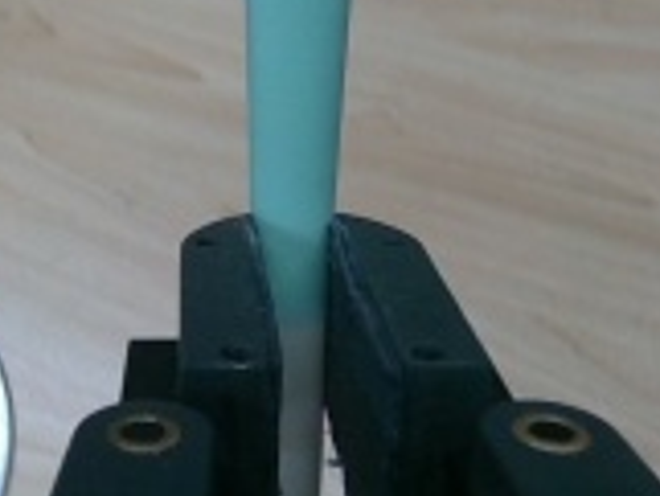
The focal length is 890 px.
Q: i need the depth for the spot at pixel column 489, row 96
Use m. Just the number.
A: 0.351
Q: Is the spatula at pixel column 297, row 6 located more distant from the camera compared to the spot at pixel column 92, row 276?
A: no
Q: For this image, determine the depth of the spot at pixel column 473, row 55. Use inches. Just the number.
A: 14.2
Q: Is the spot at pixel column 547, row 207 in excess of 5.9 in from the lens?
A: yes
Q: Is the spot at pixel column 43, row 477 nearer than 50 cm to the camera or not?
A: yes
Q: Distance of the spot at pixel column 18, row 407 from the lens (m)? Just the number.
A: 0.295
